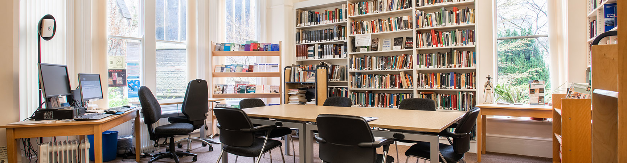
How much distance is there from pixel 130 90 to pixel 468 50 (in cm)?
470

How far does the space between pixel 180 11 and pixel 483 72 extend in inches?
178

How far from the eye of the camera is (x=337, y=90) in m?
5.58

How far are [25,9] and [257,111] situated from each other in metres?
2.47

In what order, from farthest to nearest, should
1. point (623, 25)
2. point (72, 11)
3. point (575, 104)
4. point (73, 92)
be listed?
point (72, 11)
point (73, 92)
point (575, 104)
point (623, 25)

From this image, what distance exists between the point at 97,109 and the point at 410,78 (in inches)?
158

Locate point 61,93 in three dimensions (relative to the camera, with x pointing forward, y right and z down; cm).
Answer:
(296, -228, 11)

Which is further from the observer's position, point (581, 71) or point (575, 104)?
point (581, 71)

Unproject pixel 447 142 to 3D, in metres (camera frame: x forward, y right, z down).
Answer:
(4.57, 1.87, 0.85)

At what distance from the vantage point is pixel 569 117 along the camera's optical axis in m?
2.42

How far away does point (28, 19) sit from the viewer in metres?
3.26

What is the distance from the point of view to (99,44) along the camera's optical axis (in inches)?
161

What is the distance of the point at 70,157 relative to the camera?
9.63 feet

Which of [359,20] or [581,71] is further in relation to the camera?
[359,20]

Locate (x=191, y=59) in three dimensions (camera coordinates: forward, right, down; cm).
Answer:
(511, -192, -35)

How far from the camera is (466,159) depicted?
3.92m

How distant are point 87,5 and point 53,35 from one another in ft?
3.06

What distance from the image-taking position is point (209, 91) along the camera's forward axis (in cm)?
521

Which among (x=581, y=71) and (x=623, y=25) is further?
(x=581, y=71)

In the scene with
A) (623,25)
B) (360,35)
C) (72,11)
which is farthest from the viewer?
(360,35)

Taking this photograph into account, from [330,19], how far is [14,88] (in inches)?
165

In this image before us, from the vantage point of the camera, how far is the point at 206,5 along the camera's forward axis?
17.4ft

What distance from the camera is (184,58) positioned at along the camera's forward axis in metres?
5.08
